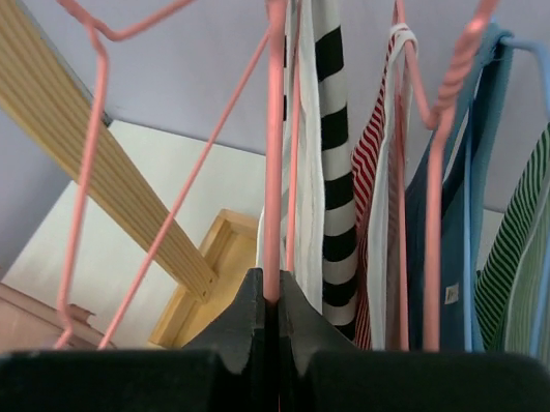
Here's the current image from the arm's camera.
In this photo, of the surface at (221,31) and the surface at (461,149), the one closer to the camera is the surface at (461,149).
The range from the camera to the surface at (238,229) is 63.7 cm.
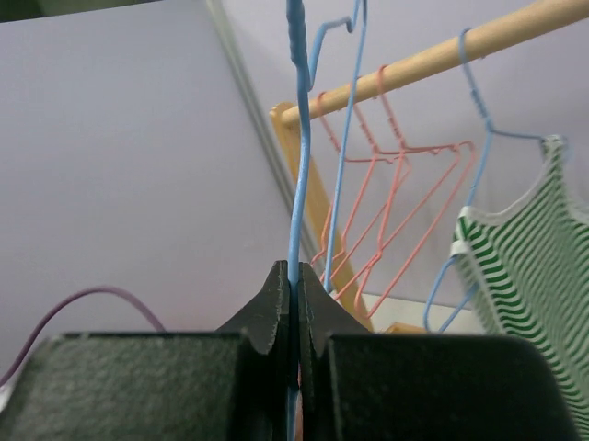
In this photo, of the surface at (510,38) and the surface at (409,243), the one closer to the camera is the surface at (510,38).
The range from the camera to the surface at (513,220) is 35.5 cm.
